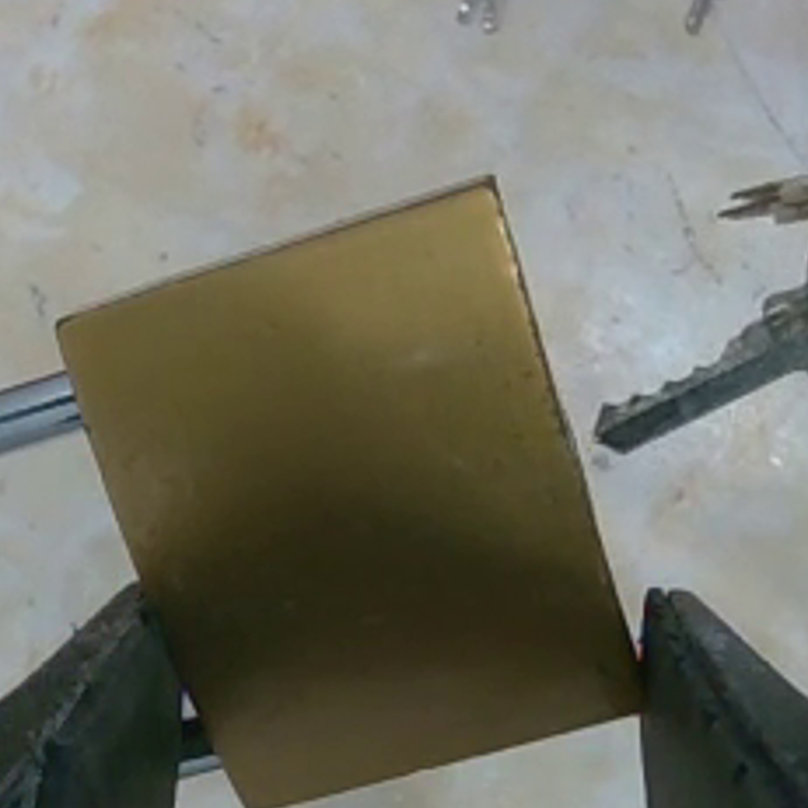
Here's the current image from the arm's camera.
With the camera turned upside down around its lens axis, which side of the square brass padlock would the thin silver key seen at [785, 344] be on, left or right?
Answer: left
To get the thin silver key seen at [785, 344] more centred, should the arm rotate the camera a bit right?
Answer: yes
